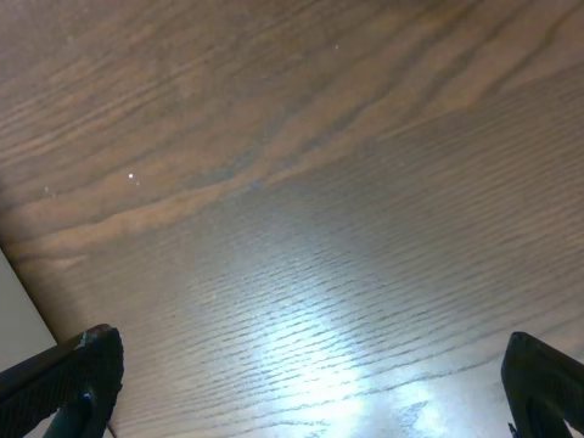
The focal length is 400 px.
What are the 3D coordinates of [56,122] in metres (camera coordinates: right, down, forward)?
(-0.157, -0.065, 0.269)

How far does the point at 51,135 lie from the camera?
27.1 centimetres

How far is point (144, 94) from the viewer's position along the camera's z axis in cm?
25.5

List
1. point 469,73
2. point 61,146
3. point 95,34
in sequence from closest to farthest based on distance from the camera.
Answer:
point 469,73
point 95,34
point 61,146

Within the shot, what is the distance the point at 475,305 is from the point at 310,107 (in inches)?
6.50

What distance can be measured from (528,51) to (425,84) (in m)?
0.059

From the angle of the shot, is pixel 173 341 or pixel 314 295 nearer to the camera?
pixel 314 295

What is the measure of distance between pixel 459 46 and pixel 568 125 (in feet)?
0.258

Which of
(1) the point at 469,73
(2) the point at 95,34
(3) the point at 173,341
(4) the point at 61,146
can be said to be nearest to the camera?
(1) the point at 469,73

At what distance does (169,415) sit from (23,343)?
0.381 feet

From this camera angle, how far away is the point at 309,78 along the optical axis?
0.778 feet

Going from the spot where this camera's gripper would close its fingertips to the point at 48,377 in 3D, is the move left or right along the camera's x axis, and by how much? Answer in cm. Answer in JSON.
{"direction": "left", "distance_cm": 4.8}

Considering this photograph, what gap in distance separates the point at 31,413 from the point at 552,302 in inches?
10.81

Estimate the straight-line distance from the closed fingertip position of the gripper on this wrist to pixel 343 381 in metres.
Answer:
0.203

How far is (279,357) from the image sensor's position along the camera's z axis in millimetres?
282

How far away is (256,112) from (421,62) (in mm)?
103

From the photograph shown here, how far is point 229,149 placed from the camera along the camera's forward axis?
0.254 meters

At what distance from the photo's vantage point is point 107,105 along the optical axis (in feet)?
0.855

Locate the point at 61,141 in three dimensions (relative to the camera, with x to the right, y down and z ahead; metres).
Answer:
(-0.156, -0.052, 0.271)

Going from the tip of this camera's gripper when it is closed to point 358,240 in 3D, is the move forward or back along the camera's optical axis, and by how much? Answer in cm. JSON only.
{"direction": "forward", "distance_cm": 16.0}

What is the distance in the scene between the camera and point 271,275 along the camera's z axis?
26.9 cm

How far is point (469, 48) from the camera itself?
0.220 meters

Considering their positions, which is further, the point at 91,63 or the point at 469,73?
the point at 91,63

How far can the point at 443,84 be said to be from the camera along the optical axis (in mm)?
226

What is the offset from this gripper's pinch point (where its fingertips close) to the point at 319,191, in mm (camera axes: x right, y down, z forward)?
(14, -52, 156)

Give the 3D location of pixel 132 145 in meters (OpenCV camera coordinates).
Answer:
(-0.105, -0.049, 0.264)
